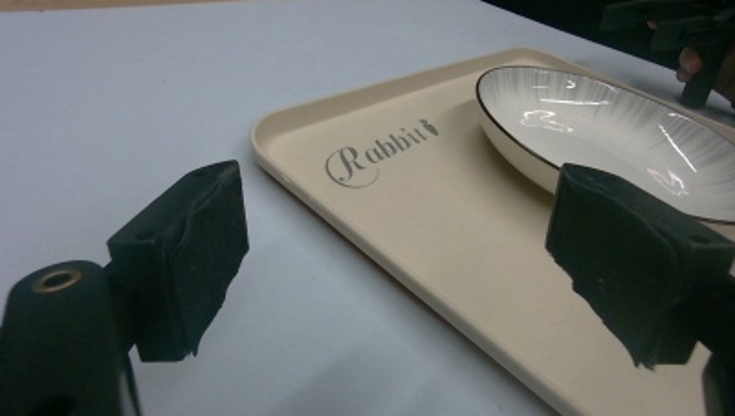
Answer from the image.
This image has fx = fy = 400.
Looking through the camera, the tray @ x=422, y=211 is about 7.8 inches away.
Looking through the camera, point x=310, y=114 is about 9.5 inches away.
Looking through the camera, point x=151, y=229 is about 2.8 inches away.
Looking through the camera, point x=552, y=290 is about 6.9 inches away.
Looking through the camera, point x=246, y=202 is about 7.1 inches away.
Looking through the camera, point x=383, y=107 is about 11.1 inches away.
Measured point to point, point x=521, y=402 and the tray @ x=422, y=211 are 3.7 inches apart.
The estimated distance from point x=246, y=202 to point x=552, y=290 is 5.6 inches.
